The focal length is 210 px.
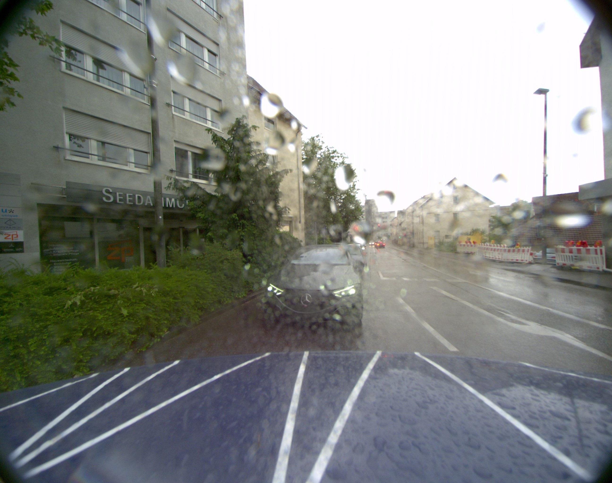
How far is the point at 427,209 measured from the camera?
36938mm

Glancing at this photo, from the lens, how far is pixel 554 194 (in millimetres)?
36750

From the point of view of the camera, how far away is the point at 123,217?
30.3 ft

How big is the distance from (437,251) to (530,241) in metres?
9.55

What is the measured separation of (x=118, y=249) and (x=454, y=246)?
99.2 feet

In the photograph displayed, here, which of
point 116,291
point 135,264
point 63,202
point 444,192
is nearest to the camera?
point 116,291

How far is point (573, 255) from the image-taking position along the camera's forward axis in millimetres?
9689

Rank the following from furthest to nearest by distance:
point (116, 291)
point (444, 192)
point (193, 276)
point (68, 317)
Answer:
point (444, 192), point (193, 276), point (116, 291), point (68, 317)

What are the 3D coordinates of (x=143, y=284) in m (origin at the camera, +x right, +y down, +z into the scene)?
(-2.81, 0.70, 3.69)

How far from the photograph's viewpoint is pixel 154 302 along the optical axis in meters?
3.57

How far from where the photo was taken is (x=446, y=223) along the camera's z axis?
3629 centimetres

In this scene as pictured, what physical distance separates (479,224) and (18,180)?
1819 inches

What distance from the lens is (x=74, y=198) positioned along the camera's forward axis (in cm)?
658

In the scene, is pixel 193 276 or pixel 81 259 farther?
pixel 81 259

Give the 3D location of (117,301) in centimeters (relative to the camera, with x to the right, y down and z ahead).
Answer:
(-288, 87, 327)

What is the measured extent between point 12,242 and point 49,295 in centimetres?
534

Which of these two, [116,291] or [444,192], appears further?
[444,192]

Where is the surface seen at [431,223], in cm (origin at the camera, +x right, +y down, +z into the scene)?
(2144, -345, 3691)

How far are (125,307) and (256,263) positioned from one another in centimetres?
402

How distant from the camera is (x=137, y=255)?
10.0 meters

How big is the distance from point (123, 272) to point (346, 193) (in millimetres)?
24014

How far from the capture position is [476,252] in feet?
69.7

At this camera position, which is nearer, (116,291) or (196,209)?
(116,291)
